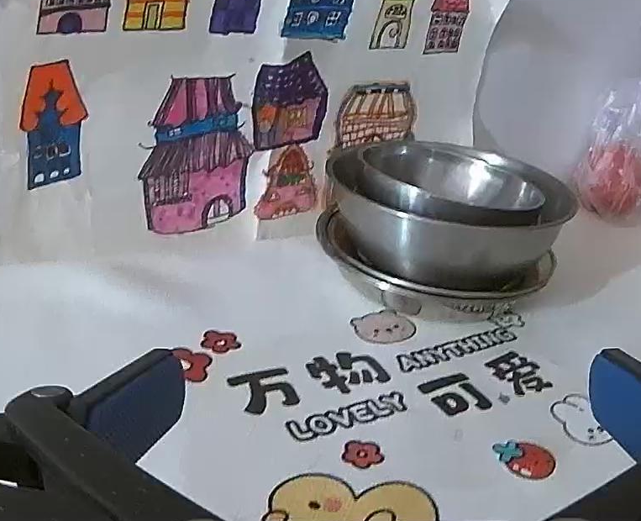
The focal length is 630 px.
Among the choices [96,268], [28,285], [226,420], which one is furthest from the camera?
[96,268]

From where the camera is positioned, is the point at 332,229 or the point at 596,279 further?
the point at 596,279

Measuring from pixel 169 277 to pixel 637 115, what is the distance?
0.439 m

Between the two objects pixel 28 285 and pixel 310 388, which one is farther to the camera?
pixel 28 285

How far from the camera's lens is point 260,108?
42.8cm

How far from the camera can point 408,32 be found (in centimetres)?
46.4

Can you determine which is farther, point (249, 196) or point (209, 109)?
point (249, 196)

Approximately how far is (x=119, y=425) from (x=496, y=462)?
22.4 cm

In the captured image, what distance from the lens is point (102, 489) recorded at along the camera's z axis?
71 millimetres

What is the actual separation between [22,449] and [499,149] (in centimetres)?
54.2

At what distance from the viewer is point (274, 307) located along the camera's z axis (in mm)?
395

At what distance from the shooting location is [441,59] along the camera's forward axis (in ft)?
1.613

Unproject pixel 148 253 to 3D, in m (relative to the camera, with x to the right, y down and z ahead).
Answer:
(-0.122, -0.004, 0.435)

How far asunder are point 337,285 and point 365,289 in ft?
0.070

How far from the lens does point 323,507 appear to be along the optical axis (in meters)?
0.258

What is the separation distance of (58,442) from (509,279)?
34.1 cm

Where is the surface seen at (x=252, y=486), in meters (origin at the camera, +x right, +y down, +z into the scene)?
(-0.031, 0.100, 0.264)

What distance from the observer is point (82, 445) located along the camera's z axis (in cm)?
8.1

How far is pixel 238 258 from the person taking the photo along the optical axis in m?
0.445

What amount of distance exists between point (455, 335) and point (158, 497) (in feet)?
1.102

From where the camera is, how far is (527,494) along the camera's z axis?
0.269 metres

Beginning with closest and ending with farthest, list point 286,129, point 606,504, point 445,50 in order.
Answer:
point 606,504
point 286,129
point 445,50

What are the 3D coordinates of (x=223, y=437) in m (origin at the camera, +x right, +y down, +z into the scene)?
(-0.047, 0.084, 0.289)
